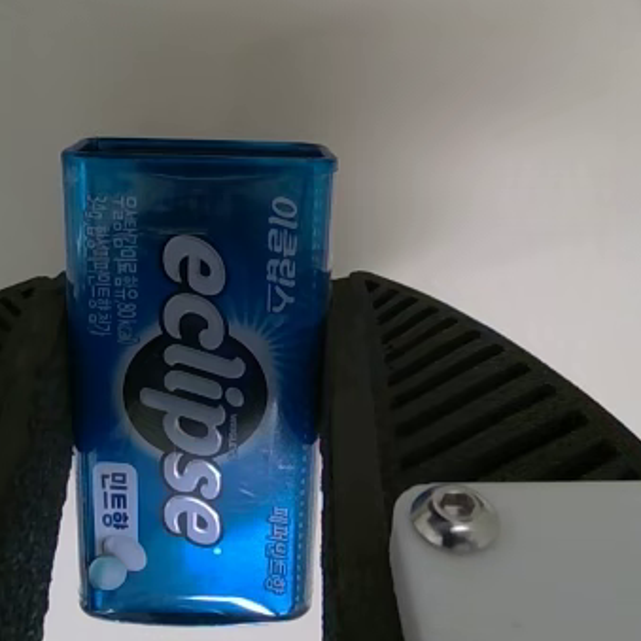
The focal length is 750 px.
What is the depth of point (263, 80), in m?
0.146
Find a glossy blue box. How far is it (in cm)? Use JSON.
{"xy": [197, 239], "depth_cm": 10.3}
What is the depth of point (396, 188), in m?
0.152
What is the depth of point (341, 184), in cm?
15.1
